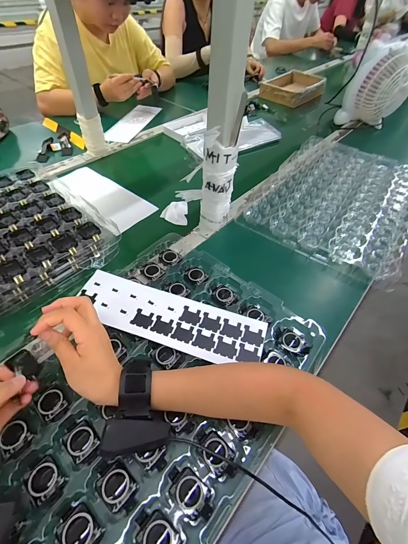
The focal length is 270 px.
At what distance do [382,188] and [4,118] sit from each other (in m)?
1.095

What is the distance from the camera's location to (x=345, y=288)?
1.770 ft

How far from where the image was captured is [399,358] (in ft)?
4.205

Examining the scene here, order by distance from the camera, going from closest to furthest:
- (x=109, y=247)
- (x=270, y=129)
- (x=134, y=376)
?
1. (x=134, y=376)
2. (x=109, y=247)
3. (x=270, y=129)

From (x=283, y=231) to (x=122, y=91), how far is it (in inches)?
29.63

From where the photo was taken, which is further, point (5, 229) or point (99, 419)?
point (5, 229)

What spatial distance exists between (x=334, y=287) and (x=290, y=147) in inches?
32.70

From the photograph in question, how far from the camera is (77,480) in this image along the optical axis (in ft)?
1.006

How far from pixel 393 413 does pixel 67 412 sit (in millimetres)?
1284

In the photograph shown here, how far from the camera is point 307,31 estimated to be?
174.3 cm

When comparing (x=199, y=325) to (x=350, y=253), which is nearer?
(x=199, y=325)

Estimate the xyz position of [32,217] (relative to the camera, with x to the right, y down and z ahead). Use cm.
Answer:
(-32.8, -10.5, 52.2)

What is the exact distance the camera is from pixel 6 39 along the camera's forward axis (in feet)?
6.265

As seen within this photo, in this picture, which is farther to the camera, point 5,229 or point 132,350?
point 5,229

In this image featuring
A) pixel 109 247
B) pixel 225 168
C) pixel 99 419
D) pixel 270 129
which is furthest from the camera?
pixel 270 129

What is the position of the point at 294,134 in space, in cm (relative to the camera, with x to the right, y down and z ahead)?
(38.2, -58.0, 113.0)

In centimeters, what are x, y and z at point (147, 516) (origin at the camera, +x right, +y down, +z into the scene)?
(-5.8, 25.2, 29.2)

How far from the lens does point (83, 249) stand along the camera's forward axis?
489 millimetres

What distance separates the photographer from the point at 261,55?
1.672 m

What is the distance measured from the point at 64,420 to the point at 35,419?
0.039m

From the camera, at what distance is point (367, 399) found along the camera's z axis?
1.155 metres

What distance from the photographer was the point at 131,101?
1.007 metres

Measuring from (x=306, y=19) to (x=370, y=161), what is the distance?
1.545 m
